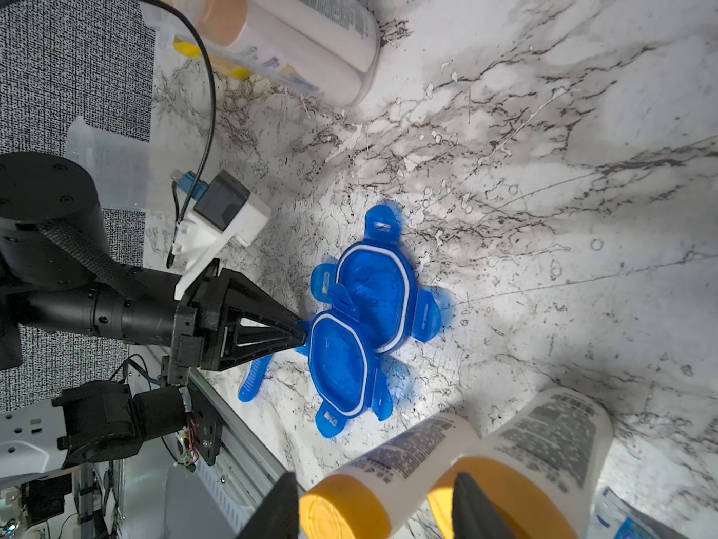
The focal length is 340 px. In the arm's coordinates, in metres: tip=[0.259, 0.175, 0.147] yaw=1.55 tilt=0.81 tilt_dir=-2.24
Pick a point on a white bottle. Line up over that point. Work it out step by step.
White bottle: pixel (363, 502)
Spot straight below the gripper: (529, 391)
Offset right in the image ≈ -0.035 m
Offset up in the image ≈ -0.030 m
Image right, in the arm's axes = (cos(yaw), sin(yaw)) = (cos(1.55), sin(1.55)) = (0.021, 1.000)
Image up, in the arm's axes = (-sin(yaw), cos(yaw)) = (-1.000, 0.021)
Move = offset right · image right + offset up · image up = -0.035 · (0.021, 1.000) + (-0.030) · (-1.000, 0.021) = (0.029, -0.036) m
Target = tip + move = (0.259, 0.175) + (0.029, -0.036) = (0.288, 0.139) m
Length of the move = √(0.029² + (-0.036)²) = 0.046 m
Lined up before moving (within 0.02 m)? 0.046 ≥ 0.02, so no
